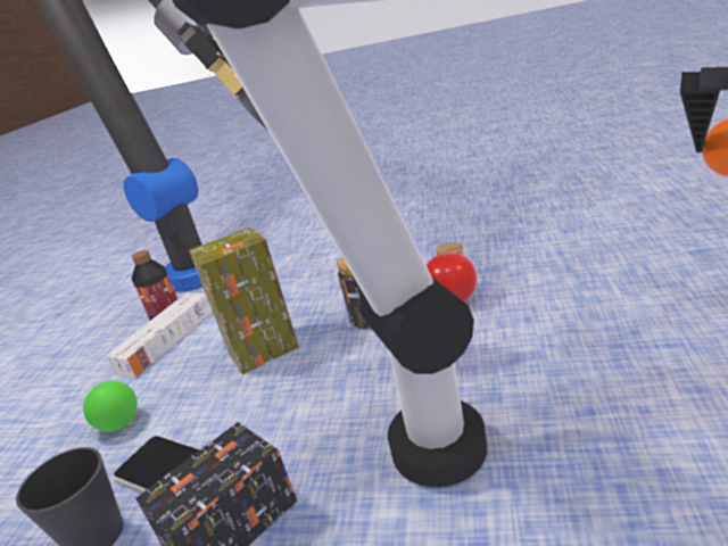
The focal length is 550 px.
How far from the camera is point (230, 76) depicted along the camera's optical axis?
0.736 meters

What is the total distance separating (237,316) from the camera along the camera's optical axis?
766 millimetres

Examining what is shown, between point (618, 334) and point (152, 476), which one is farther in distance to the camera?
point (618, 334)

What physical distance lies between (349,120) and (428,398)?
27.2cm

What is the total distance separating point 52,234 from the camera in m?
1.617

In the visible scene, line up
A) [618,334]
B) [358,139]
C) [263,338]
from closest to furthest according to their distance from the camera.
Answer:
[358,139] < [618,334] < [263,338]

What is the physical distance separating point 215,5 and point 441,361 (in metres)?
0.332

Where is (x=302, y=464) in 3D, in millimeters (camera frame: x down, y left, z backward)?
(216, 70, -623)

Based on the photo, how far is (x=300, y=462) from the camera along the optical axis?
0.626 meters

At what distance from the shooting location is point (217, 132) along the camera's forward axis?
2542 mm

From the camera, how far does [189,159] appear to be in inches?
84.56

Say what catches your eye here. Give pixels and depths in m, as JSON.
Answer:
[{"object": "ball", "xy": [109, 405], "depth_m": 0.709}, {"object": "box", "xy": [246, 298], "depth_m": 0.764}]

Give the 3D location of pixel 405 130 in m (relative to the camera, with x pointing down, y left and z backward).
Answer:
(-0.486, -0.141, -1.881)

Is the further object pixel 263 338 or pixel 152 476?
pixel 263 338

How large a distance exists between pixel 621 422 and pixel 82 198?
1896 millimetres

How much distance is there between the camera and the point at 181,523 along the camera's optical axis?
0.485 m

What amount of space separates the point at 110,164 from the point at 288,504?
2192 millimetres

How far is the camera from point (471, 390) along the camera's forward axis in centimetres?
67.4
